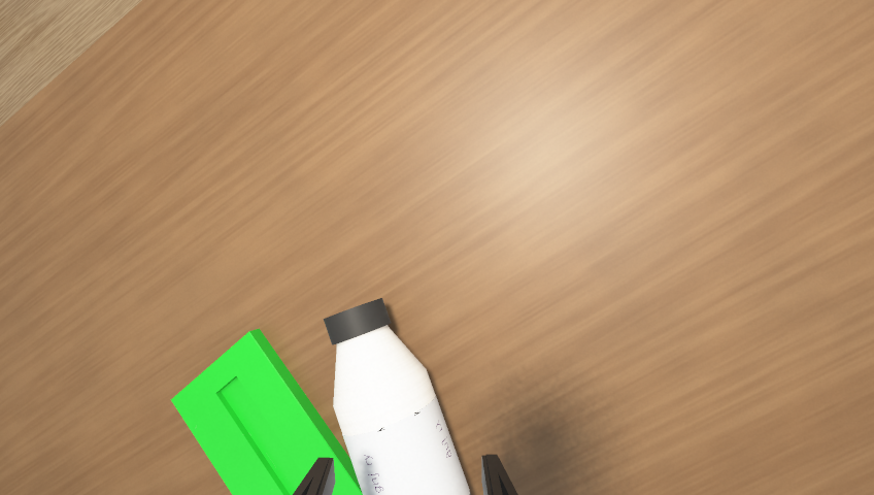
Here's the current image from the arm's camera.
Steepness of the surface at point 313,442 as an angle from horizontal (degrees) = 0
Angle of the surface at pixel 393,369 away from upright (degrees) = 40
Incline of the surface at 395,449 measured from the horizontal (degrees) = 17
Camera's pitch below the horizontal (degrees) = 77
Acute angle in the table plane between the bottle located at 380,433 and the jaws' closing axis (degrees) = 70
